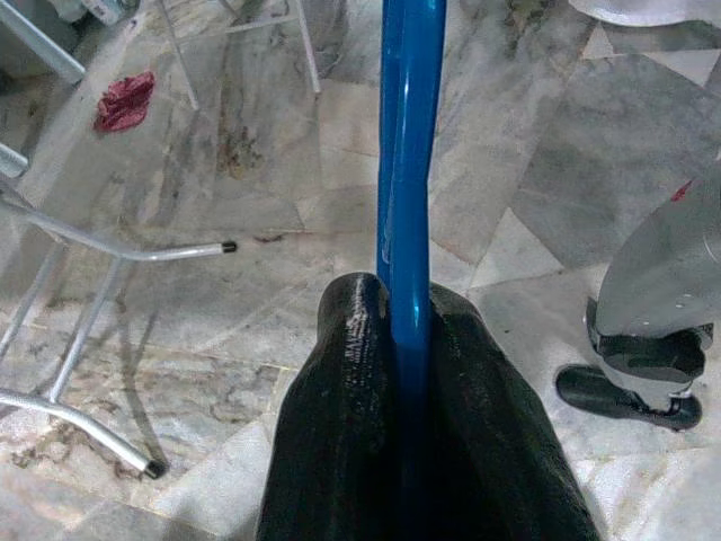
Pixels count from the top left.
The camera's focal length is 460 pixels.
[request] Range to the point at (638, 20)?
a: 99cm
b: 147cm
c: 45cm
d: 67cm
[reply] a
[request] How far off is the point at (221, 169) from whoever took this picture?
a: 252cm
b: 54cm
c: 25cm
d: 117cm
[reply] d
[request] Less than 10cm between the lens and the blue bar seen at (408, 169)?
a: Yes
b: No
[reply] a
[request] Next: the point at (543, 89) or the point at (500, 280), which is closer to the camera?
a: the point at (543, 89)
b: the point at (500, 280)
[reply] b
